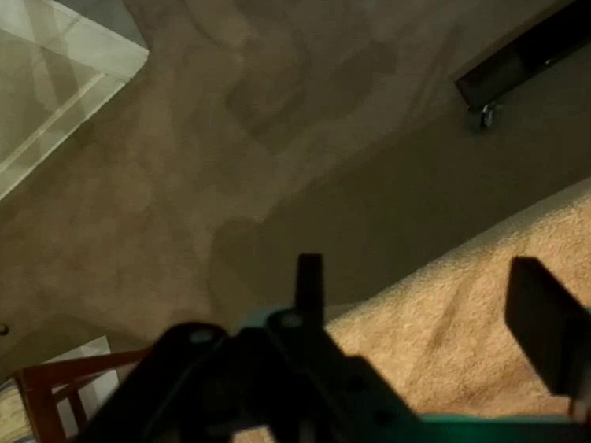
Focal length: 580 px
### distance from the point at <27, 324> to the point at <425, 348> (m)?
approximately 1.52 m

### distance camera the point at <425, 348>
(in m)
approximately 0.44 m

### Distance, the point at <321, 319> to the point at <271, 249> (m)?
approximately 1.23 m

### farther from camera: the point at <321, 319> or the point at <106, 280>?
the point at <106, 280>

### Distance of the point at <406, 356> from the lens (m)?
approximately 0.45 m

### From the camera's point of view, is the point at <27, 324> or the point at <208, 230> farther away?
the point at <27, 324>

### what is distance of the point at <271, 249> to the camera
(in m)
approximately 1.36 m

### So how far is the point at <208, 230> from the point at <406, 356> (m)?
approximately 1.04 m

